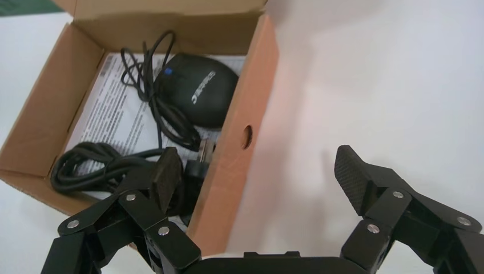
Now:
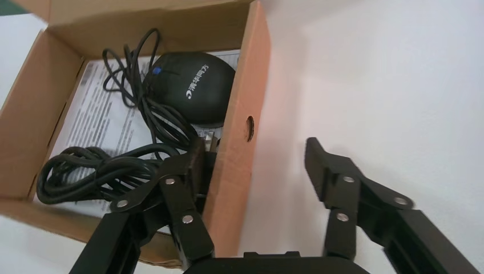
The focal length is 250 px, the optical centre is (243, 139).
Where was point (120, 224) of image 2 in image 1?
on the gripper
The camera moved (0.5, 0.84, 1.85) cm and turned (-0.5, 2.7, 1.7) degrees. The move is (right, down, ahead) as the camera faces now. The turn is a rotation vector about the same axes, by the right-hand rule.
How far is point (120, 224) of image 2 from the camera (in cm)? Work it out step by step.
Match in image 1: it moves with the camera, so can't triangulate
Estimated depth ≈ 8.7 cm
